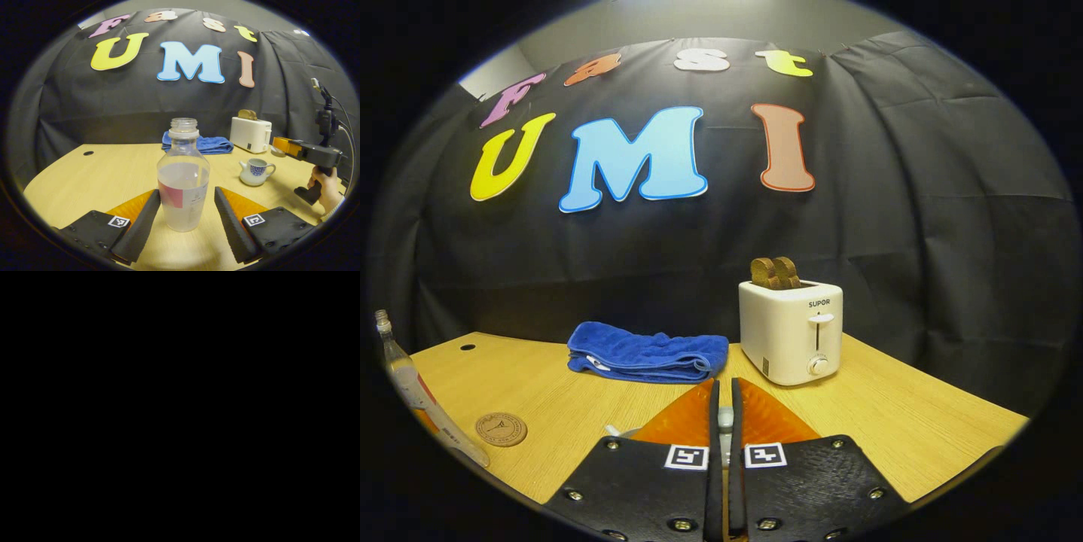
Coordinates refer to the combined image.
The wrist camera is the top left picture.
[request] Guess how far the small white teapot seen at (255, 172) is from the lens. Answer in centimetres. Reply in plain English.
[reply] Along the camera's viewing axis, the small white teapot seen at (255, 172) is 26.4 cm out.
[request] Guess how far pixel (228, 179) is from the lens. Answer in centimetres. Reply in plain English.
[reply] Along the camera's viewing axis, pixel (228, 179) is 32.8 cm out.
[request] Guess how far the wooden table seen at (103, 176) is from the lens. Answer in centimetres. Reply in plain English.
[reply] Along the camera's viewing axis, the wooden table seen at (103, 176) is 32.5 cm out.
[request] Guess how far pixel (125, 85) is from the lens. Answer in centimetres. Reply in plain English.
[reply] Along the camera's viewing axis, pixel (125, 85) is 51.0 cm out.
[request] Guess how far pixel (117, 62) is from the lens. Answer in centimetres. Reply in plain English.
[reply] Along the camera's viewing axis, pixel (117, 62) is 46.6 cm out.
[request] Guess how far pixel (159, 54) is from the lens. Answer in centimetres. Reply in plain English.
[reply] Along the camera's viewing axis, pixel (159, 54) is 49.6 cm out.
